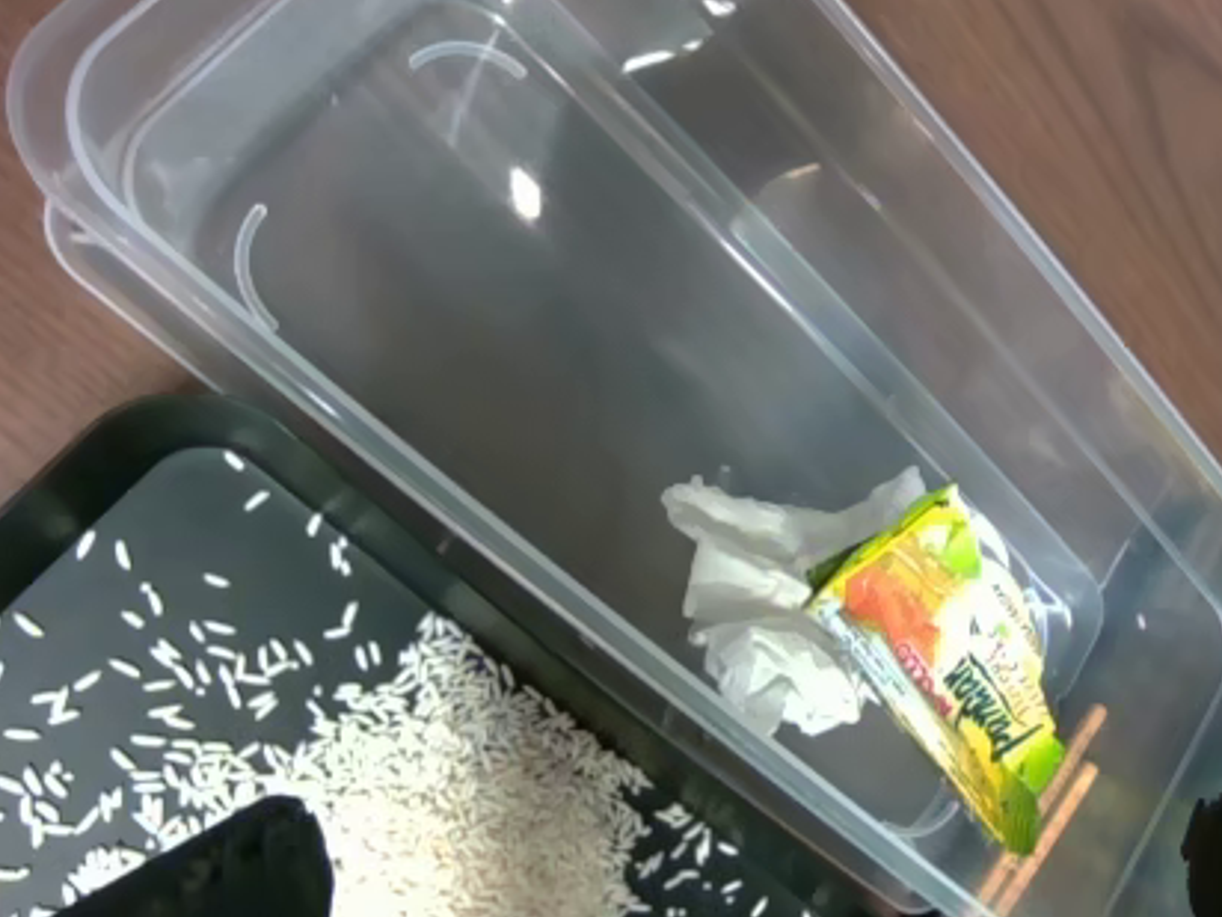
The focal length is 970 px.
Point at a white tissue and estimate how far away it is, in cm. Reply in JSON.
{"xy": [787, 684], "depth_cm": 26.5}
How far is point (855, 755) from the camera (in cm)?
31.6
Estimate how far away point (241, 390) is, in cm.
24.0
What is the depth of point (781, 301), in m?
0.306
